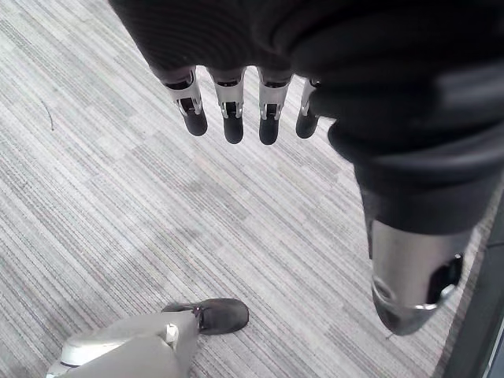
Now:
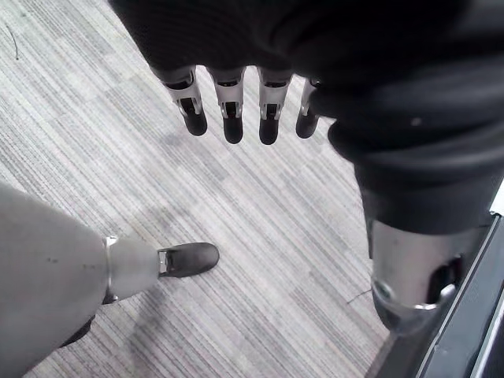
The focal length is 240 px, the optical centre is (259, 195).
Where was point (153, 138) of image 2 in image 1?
[177, 188]
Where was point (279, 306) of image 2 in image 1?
[316, 348]
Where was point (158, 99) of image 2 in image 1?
[179, 151]
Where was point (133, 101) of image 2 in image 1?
[157, 155]
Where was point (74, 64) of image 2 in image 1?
[103, 128]
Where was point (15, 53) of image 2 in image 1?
[50, 125]
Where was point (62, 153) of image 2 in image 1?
[97, 211]
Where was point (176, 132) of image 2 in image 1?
[197, 179]
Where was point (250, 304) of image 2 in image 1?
[285, 347]
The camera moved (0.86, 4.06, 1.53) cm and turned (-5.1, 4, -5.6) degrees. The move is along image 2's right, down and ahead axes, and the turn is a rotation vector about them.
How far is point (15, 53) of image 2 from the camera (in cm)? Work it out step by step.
Match in image 1: (50, 125)
Lens distortion: too large to triangulate
Depth by eye ≈ 54.9 cm
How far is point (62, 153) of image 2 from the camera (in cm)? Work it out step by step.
Match in image 1: (97, 211)
Lens distortion: small
Without the rotation = (97, 211) rotated by (5.1, -4, 5.6) degrees = (71, 172)
Disparity in y = 172 - 153 = 19 px
Pixels from centre = 172 - 195 = -23 px
Depth = (focal length · move down - pixels from centre · move ahead) / disparity = (240 · 4.06 - (-23) · 1.53) / 19 = (974.4 - (-35.19)) / 19 = 1009.59 / 19 = 53.1 cm
